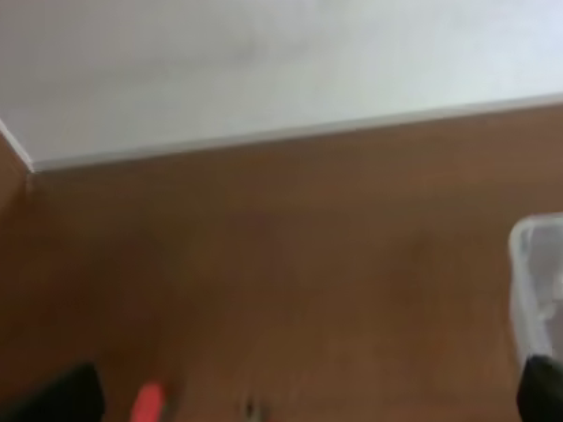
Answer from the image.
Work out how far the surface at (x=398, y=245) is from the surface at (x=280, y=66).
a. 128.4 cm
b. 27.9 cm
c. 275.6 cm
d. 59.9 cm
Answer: b
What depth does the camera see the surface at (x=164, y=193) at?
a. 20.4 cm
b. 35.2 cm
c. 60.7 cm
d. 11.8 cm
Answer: c
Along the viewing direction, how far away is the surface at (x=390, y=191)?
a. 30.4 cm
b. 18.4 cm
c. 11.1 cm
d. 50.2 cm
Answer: d
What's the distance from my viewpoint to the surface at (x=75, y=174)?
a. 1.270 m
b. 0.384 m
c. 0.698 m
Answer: c
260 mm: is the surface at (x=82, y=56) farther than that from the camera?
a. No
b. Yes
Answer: b
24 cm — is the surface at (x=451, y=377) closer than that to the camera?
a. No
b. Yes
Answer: a
